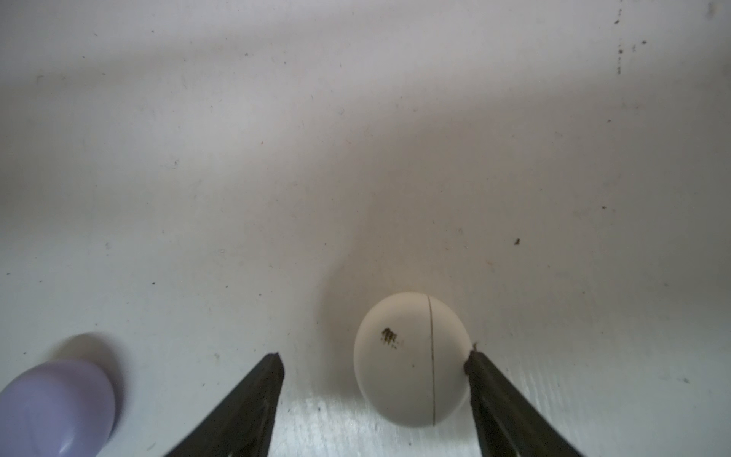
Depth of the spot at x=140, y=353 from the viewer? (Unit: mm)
127 millimetres

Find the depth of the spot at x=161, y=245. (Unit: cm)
13.3 centimetres

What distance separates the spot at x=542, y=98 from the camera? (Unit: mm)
132 millimetres

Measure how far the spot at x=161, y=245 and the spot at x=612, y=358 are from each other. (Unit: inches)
8.8 inches

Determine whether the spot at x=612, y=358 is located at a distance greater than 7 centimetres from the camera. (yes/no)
yes

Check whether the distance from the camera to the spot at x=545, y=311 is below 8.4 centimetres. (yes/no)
no

